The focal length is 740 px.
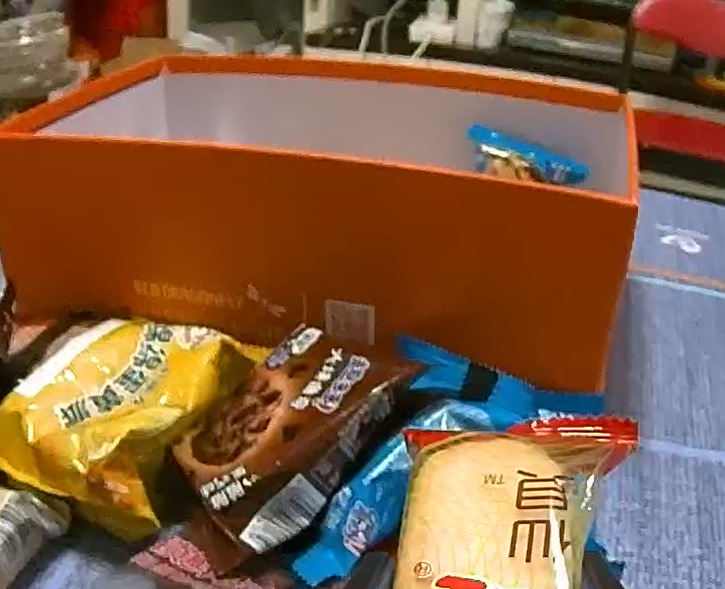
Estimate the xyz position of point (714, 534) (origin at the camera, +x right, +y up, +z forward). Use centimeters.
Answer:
(12.8, -8.7, 24.2)

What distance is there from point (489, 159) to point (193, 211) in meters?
0.174

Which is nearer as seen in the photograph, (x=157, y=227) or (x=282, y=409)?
(x=282, y=409)

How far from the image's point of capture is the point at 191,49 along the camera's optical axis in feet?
5.560

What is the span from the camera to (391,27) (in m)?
1.657

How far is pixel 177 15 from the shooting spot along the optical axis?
6.262 feet

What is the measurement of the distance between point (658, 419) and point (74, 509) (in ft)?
0.783

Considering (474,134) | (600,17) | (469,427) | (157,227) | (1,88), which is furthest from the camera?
(600,17)

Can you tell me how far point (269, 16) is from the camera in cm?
188.1

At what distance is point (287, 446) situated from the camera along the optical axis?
21.8cm

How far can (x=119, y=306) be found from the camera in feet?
1.077

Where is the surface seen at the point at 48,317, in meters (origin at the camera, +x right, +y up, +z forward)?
(-0.156, -0.007, 0.348)

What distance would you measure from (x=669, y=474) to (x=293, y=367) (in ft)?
0.501

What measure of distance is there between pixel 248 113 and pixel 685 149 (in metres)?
0.925

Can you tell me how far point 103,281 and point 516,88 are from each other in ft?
0.781

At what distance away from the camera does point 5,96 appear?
504mm

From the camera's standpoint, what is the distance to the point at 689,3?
1.207m

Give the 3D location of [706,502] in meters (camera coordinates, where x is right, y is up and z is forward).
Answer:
(0.131, -0.078, 0.257)

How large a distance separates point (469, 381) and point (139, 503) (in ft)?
0.386

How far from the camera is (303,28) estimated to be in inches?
70.60

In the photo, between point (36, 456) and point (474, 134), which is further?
point (474, 134)

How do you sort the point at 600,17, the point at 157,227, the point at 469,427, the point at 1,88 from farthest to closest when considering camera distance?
the point at 600,17 → the point at 1,88 → the point at 157,227 → the point at 469,427

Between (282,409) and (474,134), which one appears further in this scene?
(474,134)
